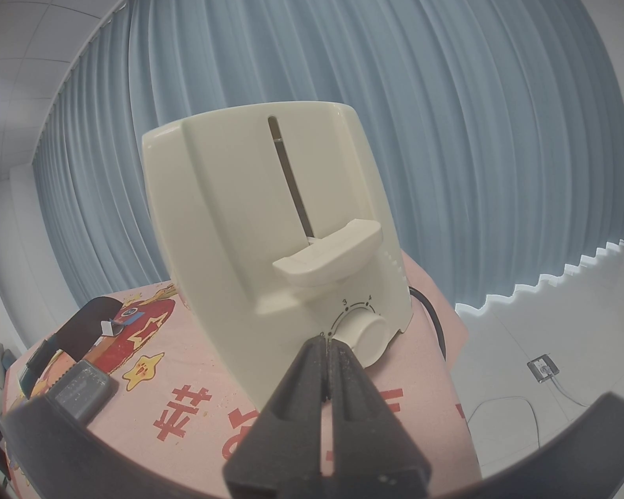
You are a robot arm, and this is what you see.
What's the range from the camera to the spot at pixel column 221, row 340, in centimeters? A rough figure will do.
About 8 cm.
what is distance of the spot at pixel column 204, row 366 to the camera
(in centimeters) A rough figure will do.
Depth: 17 cm.
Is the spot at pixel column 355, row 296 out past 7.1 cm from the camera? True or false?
True.
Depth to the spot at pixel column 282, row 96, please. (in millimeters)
Approximately 720 mm.
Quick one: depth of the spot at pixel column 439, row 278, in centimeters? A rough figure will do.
91 cm.
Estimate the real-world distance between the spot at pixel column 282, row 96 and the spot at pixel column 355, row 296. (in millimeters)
The distance is about 918 mm.
